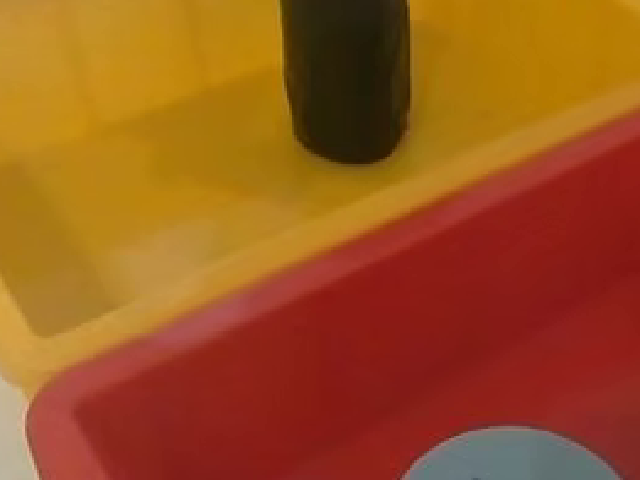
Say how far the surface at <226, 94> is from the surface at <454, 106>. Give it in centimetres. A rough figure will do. It's about 9 centimetres.
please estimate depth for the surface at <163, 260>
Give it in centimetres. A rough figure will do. Maybe 35 centimetres.
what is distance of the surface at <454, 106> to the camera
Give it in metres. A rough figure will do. Looks like 0.41 metres.
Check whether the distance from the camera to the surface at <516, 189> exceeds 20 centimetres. Yes
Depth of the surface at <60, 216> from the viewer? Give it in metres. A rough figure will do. 0.37 metres from the camera.
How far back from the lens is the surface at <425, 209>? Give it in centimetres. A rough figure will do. Depth: 26 centimetres.
